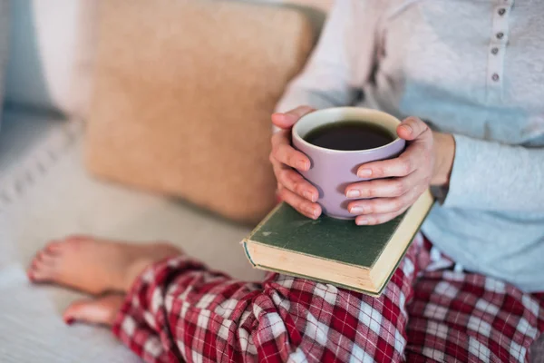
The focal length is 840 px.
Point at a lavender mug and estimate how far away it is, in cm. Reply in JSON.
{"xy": [339, 161], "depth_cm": 69.7}
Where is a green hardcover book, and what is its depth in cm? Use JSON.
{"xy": [335, 247], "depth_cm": 72.3}
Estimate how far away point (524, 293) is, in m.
0.827
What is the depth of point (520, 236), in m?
0.823
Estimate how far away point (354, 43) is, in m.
0.907
